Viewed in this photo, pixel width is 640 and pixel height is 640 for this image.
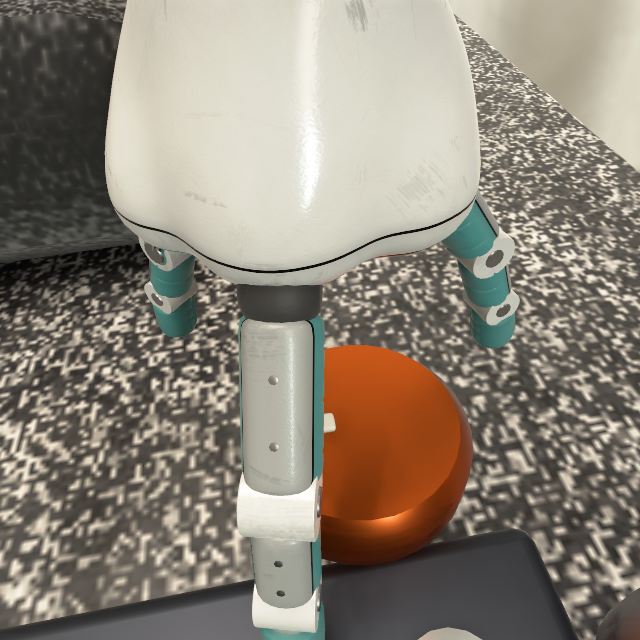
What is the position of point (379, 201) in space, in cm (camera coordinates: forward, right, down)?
(9.8, 1.1, -2.3)

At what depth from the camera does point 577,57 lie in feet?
5.555

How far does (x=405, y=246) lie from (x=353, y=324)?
0.306 meters

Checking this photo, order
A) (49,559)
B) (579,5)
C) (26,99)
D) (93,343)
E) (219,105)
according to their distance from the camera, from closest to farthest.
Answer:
(219,105)
(49,559)
(26,99)
(93,343)
(579,5)

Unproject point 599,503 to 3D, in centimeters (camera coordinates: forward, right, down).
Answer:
(30.4, 16.4, 10.8)

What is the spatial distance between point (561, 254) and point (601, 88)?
5.574ft

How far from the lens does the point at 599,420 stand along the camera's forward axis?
34.2 centimetres

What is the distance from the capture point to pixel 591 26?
1.629 m

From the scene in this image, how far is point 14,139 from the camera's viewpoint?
35.2 cm

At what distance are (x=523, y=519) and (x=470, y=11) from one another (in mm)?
1646

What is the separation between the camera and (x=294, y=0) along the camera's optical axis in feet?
0.268

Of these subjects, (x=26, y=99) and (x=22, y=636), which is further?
(x=26, y=99)

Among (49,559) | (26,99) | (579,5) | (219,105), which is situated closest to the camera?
(219,105)

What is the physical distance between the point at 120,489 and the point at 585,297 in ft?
1.236

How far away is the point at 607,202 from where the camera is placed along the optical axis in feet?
1.672

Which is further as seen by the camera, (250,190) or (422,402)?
(422,402)

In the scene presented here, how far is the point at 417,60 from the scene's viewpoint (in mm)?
94

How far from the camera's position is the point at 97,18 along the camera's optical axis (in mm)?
350

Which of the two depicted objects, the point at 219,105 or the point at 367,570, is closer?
the point at 219,105

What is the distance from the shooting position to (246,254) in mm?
97

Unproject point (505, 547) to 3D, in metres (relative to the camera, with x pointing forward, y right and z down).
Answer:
(0.194, 0.070, 0.085)

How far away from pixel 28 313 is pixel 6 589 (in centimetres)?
23.2

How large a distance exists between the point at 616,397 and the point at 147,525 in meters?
0.317
